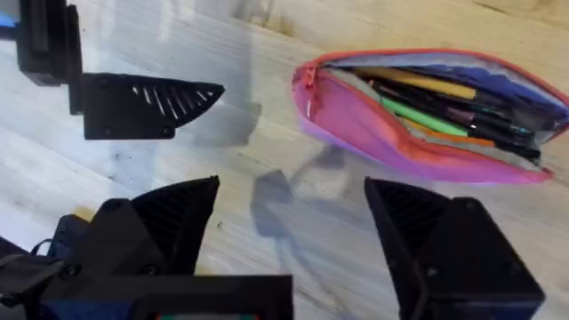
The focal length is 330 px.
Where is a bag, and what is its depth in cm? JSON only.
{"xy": [400, 133], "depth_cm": 26.0}
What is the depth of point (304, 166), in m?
0.348
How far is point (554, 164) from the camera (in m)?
0.305
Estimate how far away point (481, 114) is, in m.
0.278
